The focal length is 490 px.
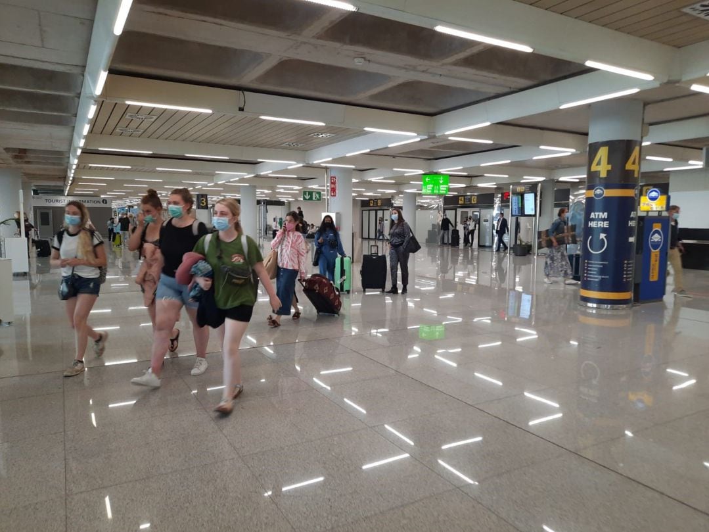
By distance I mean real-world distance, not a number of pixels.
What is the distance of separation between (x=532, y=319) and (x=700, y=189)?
13.8 m

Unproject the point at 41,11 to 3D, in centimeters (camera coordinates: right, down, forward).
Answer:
(-321, -261, 505)

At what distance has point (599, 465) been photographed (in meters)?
3.11

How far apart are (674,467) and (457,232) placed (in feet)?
96.9

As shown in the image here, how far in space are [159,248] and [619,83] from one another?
661cm

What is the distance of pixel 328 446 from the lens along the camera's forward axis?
3357mm

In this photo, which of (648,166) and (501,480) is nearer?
(501,480)

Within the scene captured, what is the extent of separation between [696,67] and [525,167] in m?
13.7

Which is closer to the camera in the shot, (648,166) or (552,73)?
(552,73)

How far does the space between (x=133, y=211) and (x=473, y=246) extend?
30.1 meters

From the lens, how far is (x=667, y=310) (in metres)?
8.81

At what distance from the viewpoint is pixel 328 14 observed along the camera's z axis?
216 inches

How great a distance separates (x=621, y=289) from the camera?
8769 millimetres

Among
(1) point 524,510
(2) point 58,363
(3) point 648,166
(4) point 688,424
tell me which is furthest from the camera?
(3) point 648,166

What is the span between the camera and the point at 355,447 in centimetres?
334

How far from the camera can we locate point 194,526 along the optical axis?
2.47 m

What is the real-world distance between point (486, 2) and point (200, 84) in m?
5.11

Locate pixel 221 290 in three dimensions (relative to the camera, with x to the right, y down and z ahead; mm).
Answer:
(-1062, 200, 3943)

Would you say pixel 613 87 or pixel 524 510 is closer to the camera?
pixel 524 510

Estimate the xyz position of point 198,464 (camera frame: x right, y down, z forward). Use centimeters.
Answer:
(-98, 125, 309)

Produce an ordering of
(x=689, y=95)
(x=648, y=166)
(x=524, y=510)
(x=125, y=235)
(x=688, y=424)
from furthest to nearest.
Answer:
(x=125, y=235)
(x=648, y=166)
(x=689, y=95)
(x=688, y=424)
(x=524, y=510)

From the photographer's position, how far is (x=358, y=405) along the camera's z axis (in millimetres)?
4105

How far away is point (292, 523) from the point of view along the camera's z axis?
2.51 meters
